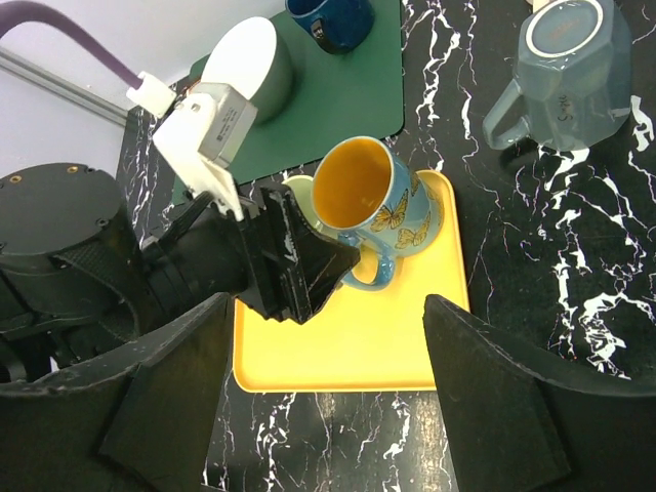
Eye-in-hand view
If you number the objects in this photo along a horizontal line so that the handle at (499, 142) gets a larger number than the mug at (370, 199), do you start counting from the right or left?
Left.

After turning this image a quarter turn counterclockwise, is the handle below or above the mug?
Above.

